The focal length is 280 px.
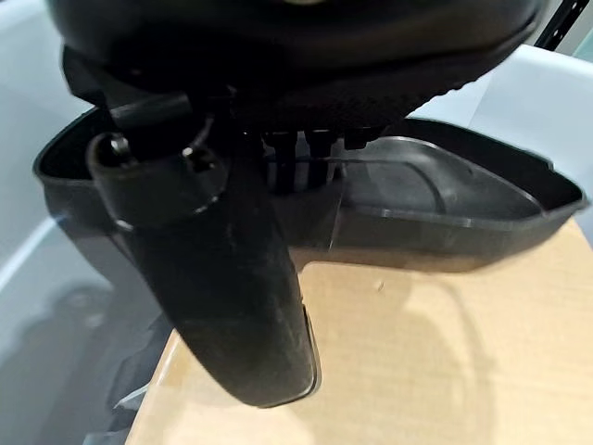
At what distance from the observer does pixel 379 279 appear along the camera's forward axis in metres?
0.15

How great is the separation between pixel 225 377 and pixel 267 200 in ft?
0.17

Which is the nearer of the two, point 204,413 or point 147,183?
point 147,183

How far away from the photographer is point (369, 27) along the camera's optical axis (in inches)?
1.80

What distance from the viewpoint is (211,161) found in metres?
0.05

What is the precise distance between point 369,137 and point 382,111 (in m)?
0.03

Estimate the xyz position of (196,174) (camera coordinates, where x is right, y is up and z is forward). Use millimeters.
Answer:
(-18, 10, 50)

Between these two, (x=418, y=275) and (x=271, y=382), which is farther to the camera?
(x=418, y=275)

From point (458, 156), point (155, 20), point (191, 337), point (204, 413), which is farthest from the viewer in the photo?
point (458, 156)

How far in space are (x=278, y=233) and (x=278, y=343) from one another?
2.9 cm

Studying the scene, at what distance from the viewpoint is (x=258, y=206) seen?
62 mm

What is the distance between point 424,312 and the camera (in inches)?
5.49

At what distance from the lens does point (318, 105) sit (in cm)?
6.2

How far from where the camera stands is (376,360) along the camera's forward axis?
12.6 cm

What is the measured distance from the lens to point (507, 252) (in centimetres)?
14.5

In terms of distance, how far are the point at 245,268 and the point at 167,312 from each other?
0.80 inches

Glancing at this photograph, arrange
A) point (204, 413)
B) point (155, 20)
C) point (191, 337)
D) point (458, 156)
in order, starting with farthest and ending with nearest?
1. point (458, 156)
2. point (204, 413)
3. point (191, 337)
4. point (155, 20)

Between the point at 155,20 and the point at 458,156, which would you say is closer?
the point at 155,20

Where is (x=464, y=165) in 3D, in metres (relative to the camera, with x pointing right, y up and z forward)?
(0.130, 0.050, 0.217)

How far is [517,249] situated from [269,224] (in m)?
0.15

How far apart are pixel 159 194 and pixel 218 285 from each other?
0.02m

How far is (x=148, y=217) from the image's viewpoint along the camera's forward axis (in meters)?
0.05

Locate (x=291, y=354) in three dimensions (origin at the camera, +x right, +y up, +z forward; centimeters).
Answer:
(-0.1, -3.4, 7.8)
